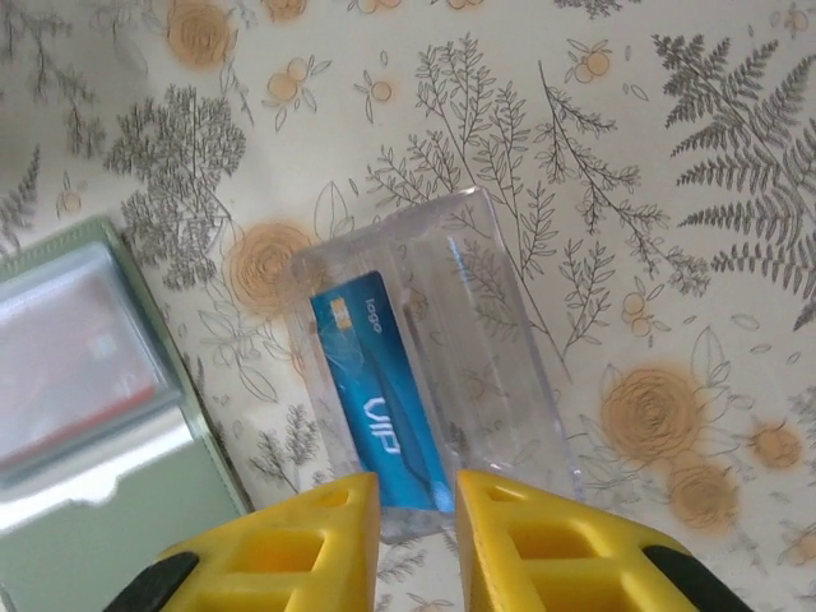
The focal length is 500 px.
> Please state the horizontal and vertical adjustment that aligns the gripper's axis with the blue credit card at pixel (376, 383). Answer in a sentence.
It's 1.3 cm to the left and 2.8 cm down.
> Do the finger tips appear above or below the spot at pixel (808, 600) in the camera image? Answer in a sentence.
In the camera image, the finger tips are above the spot at pixel (808, 600).
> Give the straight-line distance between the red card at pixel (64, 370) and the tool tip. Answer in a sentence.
That's about 17.5 cm.
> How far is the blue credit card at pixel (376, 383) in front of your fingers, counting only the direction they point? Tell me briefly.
Approx. 7.9 cm.
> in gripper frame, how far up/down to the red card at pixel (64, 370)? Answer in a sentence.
In gripper coordinates, the vertical correction needed to align with the red card at pixel (64, 370) is 3.5 cm down.
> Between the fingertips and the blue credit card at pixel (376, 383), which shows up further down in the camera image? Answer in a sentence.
In the camera image, the fingertips appear further down.
